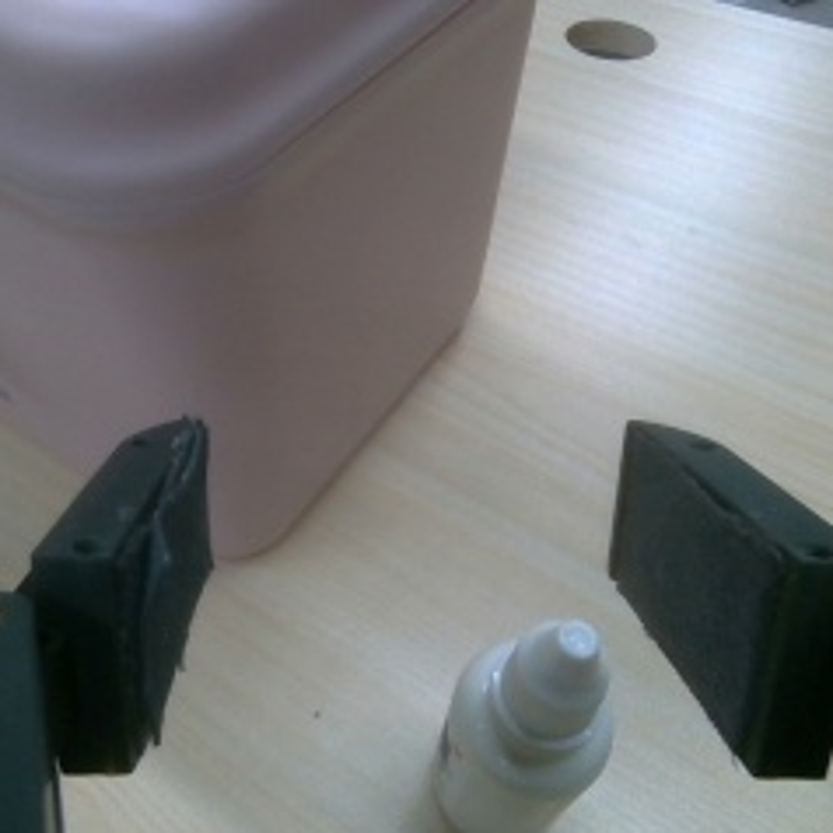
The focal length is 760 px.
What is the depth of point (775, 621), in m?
0.07
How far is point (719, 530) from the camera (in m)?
0.08
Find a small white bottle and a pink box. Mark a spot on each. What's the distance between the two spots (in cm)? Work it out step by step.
Small white bottle: at (526, 736), depth ≈ 12.9 cm
Pink box: at (166, 236), depth ≈ 12.6 cm
Difference in the image plane ≈ 10.4 cm
Depth difference = 12.9 - 12.6 = 0.3 cm
Distance = sqrt(difference in the image plane^2 + depth difference^2) = sqrt(10.4^2 + 0.3^2) = 10.4 cm
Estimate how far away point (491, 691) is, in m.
0.14
